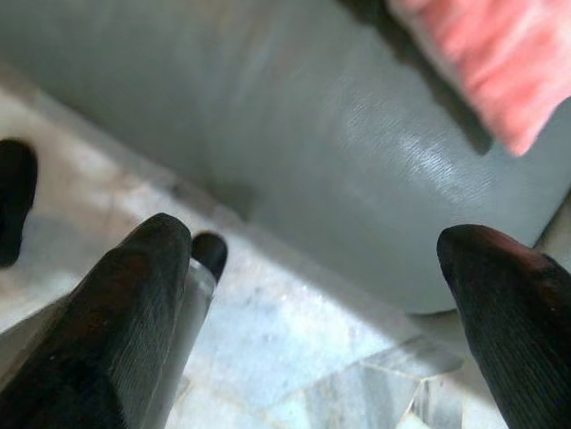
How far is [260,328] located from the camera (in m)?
0.653

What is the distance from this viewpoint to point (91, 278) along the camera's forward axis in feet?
0.228

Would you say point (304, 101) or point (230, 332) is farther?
point (230, 332)

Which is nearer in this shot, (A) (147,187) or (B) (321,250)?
(B) (321,250)

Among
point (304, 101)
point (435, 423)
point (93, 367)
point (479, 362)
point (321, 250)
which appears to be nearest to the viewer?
point (93, 367)

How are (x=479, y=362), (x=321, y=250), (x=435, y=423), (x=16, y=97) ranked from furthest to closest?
(x=435, y=423) > (x=16, y=97) > (x=321, y=250) > (x=479, y=362)

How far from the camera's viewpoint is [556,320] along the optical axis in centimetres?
6.1

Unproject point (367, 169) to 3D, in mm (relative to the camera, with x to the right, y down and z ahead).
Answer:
(46, -25, 216)

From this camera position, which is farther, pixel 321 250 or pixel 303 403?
pixel 303 403

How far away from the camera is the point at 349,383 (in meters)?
0.681

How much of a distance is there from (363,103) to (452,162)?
59 mm

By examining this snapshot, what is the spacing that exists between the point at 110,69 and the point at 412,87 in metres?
0.168

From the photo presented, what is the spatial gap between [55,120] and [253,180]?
0.507 metres

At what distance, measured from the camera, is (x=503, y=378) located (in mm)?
74

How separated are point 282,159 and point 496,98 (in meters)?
0.112

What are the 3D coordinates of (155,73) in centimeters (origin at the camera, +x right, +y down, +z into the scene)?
(-7.2, -7.8, 21.2)

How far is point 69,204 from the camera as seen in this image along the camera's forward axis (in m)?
0.600

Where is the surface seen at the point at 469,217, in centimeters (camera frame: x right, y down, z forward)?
(10.7, 0.2, 22.4)

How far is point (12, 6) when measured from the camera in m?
0.213

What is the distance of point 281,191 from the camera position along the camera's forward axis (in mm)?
236

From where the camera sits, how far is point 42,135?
59.3cm

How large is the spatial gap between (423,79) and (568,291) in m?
0.163

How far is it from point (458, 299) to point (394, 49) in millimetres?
152
